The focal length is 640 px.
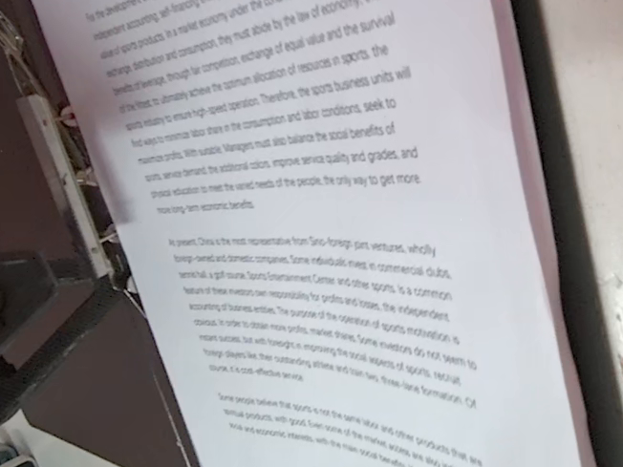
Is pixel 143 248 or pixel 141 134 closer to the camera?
pixel 141 134

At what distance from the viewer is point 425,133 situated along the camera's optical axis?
0.547 feet

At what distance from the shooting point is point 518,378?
17.5cm

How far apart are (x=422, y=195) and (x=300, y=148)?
48 mm

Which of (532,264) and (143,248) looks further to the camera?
(143,248)

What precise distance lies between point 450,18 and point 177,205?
0.15 m

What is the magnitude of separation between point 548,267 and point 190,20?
0.458 feet

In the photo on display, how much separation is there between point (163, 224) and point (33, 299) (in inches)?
2.51

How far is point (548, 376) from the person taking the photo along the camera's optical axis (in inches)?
6.56

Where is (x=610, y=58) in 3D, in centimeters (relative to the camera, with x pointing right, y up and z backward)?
(6.0, 3.4, -12.1)

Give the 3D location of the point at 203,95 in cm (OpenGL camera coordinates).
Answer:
(-3.4, 4.4, -23.5)

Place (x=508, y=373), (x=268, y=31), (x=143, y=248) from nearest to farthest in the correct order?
(x=508, y=373)
(x=268, y=31)
(x=143, y=248)

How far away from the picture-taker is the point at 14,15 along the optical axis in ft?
1.04

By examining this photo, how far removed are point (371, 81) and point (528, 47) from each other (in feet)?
0.16

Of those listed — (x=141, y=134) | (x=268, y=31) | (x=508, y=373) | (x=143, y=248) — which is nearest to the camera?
(x=508, y=373)

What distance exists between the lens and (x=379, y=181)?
186mm

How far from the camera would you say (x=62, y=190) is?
31.7 centimetres

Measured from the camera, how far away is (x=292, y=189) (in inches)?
8.60

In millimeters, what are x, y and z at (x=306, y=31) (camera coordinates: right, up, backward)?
(-1, 53, -186)

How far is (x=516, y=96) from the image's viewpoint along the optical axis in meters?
0.14

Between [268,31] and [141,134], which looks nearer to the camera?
[268,31]

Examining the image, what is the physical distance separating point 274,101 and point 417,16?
0.07 meters

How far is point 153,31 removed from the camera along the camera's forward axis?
24.3cm
